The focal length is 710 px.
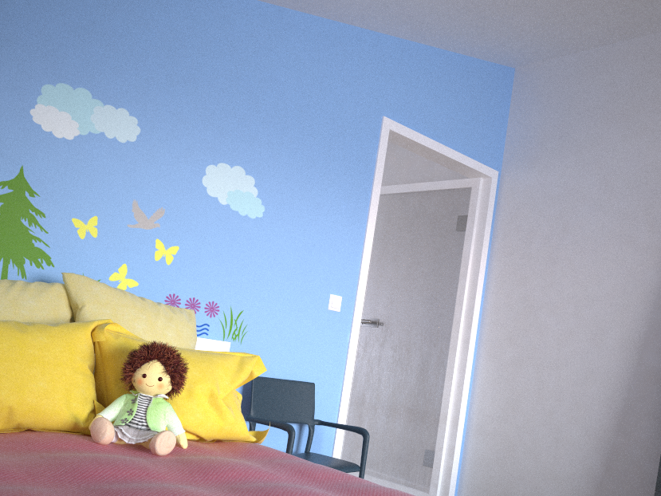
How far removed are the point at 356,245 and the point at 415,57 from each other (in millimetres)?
1148

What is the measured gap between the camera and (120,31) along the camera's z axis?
9.63ft

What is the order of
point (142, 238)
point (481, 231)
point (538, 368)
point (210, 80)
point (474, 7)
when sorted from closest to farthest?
point (142, 238) → point (210, 80) → point (474, 7) → point (538, 368) → point (481, 231)

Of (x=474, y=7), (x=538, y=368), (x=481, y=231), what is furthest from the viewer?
(x=481, y=231)

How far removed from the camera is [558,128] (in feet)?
14.0

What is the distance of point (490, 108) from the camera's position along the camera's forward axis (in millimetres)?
4463

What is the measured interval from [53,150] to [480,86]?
8.68 feet

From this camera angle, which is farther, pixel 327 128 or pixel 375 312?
pixel 375 312

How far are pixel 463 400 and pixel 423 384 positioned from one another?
0.31 m

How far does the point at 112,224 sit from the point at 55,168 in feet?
0.98

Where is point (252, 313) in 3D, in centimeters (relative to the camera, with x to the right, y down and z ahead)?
(-36, 31, 329)

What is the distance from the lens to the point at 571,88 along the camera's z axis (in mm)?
4263

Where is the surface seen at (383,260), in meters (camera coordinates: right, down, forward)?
(0.37, 0.09, 4.95)

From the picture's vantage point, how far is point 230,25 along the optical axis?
3.26m

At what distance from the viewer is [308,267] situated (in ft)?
11.5

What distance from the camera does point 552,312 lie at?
4.00m

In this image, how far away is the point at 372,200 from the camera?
3786 millimetres

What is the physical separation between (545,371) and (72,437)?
278 centimetres

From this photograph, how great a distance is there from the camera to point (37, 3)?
2.73 meters

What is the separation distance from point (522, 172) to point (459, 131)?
0.49 metres

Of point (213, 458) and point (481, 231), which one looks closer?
point (213, 458)

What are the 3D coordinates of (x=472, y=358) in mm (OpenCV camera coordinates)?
(879, 682, 4304)

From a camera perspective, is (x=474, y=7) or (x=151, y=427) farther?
(x=474, y=7)
